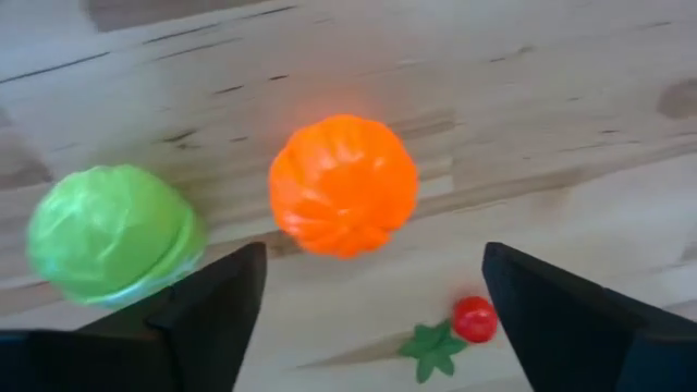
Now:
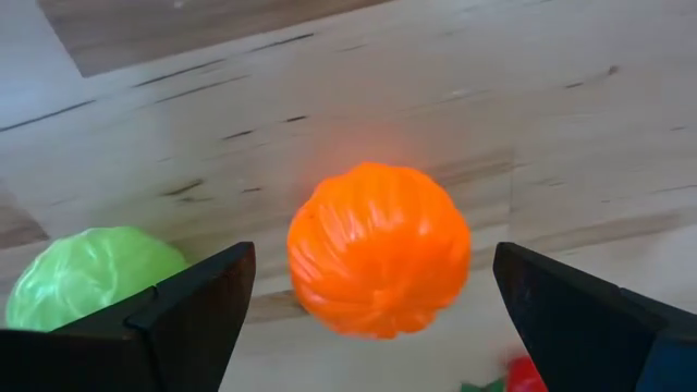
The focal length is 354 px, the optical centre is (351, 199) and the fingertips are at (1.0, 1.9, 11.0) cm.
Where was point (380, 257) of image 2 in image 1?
[346, 184]
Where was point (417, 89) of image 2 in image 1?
[374, 57]
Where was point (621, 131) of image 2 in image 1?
[535, 99]
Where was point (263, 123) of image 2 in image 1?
[249, 80]
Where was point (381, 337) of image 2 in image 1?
[347, 253]
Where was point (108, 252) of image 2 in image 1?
[121, 180]
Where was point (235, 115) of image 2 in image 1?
[227, 73]
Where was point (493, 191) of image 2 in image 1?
[438, 146]
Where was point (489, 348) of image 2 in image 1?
[437, 290]
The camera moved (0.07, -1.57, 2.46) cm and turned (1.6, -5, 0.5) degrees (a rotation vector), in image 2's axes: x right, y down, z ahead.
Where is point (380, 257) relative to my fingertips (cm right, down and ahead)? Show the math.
Same point in image 1: (346, 184)
Lens distortion: small
Without the rotation = (346, 184) rotated by (-1.6, 5, -0.5) degrees = (377, 194)
Parallax in y = 194 - 257 = -63 px
Pixels from centre = 194 - 199 = -5 px
Depth = (focal length * move down - pixels from centre * move ahead) / parallax = (354 * (-1.57) - (-5) * 2.46) / (-63) = (-555.78 - (-12.3)) / (-63) = -543.48 / (-63) = 8.6 cm
Right of the camera = (x - centre x) * depth / focal length = (380 - 351) * 8.6 / 354 = 0.7 cm
Down from the camera = (y - centre y) * depth / focal length = (257 - 199) * 8.6 / 354 = 1.4 cm
From the fingertips = (right, down, depth) - fingertips = (0.7, 1.4, 8.6) - (1.0, 1.9, 11.0) = (-0.3, -0.5, -2.4) cm
Between the fingers? maybe
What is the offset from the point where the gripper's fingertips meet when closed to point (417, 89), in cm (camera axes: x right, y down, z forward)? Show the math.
Same point in image 1: (374, 57)
Lens distortion: small
Without the rotation = (374, 57) rotated by (-1.6, 5, -0.5) degrees = (404, 67)
Parallax in y = 67 - 89 = -22 px
Pixels from centre = 67 - 199 = -132 px
Depth = (focal length * move down - pixels from centre * move ahead) / parallax = (354 * (-1.57) - (-132) * 2.46) / (-22) = (-555.78 - (-324.72)) / (-22) = -231.06 / (-22) = 10.5 cm
Right of the camera = (x - centre x) * depth / focal length = (417 - 351) * 10.5 / 354 = 2.0 cm
Down from the camera = (y - centre y) * depth / focal length = (89 - 199) * 10.5 / 354 = -3.3 cm
From the fingertips = (right, down, depth) - fingertips = (2.0, -3.3, 10.5) - (1.0, 1.9, 11.0) = (1.0, -5.2, -0.5) cm
Between the fingers? no
